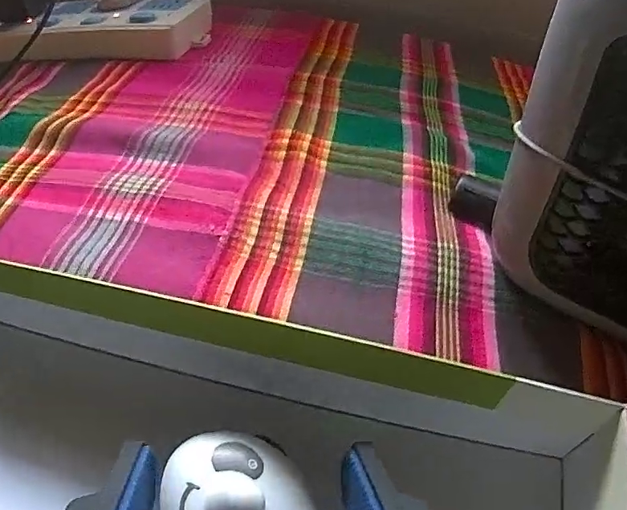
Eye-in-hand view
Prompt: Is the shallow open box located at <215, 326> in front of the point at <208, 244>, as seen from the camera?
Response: Yes

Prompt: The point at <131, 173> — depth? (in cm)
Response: Approx. 21.4 cm

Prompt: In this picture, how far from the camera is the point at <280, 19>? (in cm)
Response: Approx. 38.1 cm

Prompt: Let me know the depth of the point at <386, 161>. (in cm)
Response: Approx. 24.0 cm

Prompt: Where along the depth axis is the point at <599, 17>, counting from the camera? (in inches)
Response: Approx. 4.5 in

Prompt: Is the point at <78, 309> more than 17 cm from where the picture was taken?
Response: No

